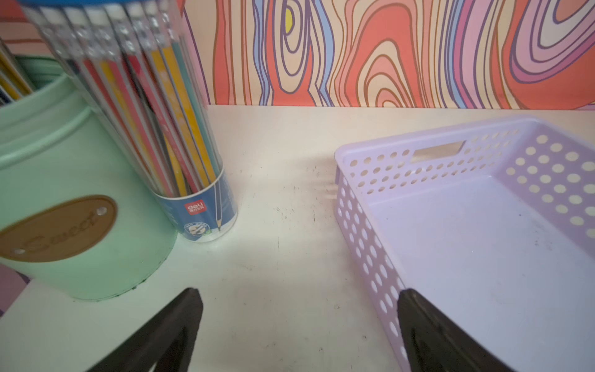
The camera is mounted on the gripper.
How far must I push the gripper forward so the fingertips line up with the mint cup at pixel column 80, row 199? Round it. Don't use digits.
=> two inches
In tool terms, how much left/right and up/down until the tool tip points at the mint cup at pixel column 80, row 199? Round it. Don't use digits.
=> left by five inches, then up by one inch
